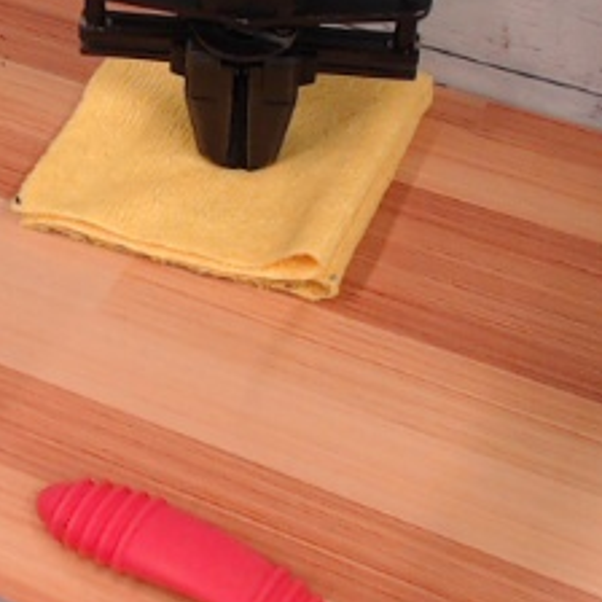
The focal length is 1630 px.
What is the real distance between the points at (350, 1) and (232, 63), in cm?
4.2
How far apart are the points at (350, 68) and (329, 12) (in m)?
0.025
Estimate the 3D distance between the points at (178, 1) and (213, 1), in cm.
1.2
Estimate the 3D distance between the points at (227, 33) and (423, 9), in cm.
5.9
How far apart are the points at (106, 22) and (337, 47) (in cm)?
6.8
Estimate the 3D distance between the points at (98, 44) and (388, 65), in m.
0.086
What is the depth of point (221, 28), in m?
0.485
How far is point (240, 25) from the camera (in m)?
0.463
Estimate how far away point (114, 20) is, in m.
0.488
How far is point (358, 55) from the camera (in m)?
0.478
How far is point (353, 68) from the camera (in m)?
0.482
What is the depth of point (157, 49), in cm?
48.5
